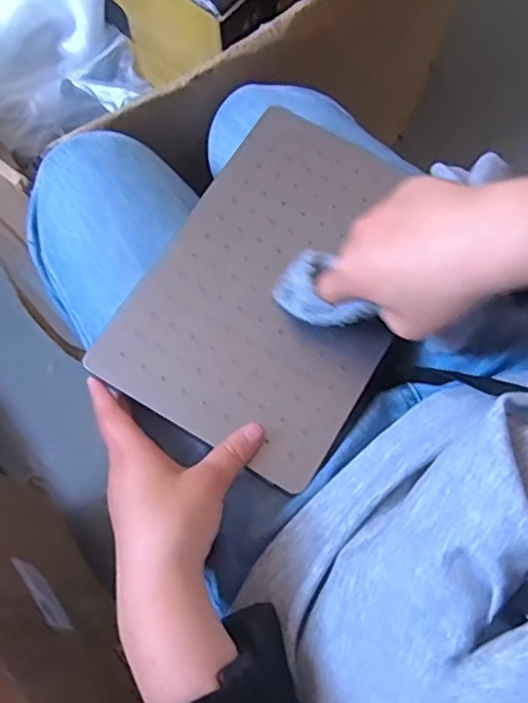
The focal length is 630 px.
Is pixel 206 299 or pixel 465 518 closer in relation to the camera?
pixel 465 518

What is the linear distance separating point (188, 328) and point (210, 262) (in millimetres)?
50

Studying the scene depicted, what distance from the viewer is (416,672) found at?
0.949 feet

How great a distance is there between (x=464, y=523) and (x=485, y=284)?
11.8 centimetres

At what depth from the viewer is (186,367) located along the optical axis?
0.418 metres

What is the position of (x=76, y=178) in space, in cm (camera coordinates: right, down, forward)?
(-13.8, -12.7, 47.4)

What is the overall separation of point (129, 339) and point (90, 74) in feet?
1.571

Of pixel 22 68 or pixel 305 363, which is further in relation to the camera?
pixel 22 68

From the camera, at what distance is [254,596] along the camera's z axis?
381 mm

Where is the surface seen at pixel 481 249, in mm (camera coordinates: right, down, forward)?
(107, -50, 313)

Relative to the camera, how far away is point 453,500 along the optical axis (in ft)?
0.994

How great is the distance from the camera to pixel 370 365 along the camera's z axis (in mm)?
422

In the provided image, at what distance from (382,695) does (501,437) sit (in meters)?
0.138

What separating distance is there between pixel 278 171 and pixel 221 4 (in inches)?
9.23

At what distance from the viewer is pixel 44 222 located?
1.618 ft

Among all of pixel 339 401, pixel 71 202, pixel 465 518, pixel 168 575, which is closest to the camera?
pixel 465 518

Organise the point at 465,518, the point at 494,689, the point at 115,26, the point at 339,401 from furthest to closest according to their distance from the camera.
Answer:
the point at 115,26 > the point at 339,401 > the point at 465,518 > the point at 494,689

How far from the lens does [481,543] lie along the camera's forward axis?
281mm

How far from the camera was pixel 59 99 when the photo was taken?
75.1 centimetres

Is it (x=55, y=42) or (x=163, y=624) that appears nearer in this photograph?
(x=163, y=624)

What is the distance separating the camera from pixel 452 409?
1.228 feet

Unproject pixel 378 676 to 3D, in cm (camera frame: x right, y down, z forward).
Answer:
(5.7, 16.1, 30.5)

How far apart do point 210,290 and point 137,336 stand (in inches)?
2.30
